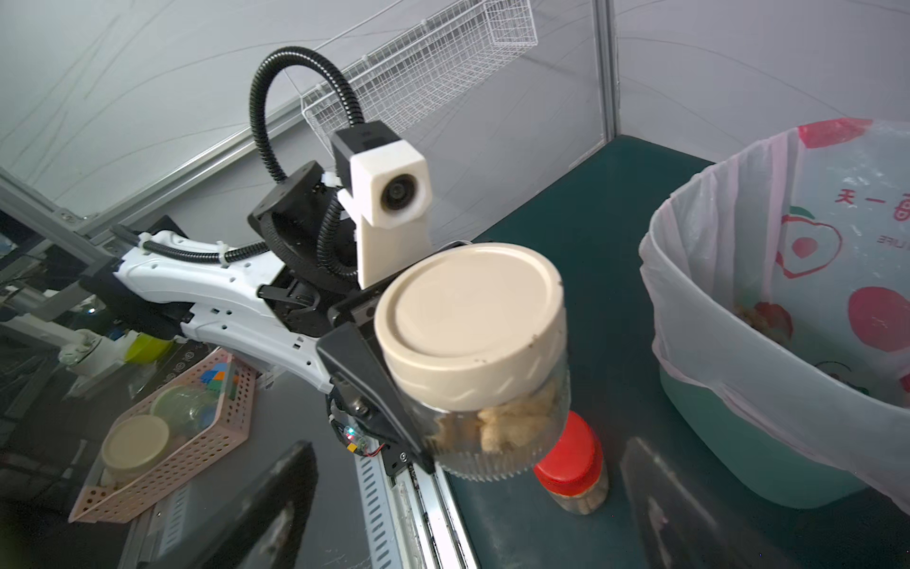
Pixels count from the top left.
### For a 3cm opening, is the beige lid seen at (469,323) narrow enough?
No

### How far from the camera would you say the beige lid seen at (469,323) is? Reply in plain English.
12.3cm from the camera.

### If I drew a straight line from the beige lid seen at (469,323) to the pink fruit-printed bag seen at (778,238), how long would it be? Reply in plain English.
Best guess: 37.0cm.

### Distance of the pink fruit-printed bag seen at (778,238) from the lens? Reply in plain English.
That's 31.8cm.

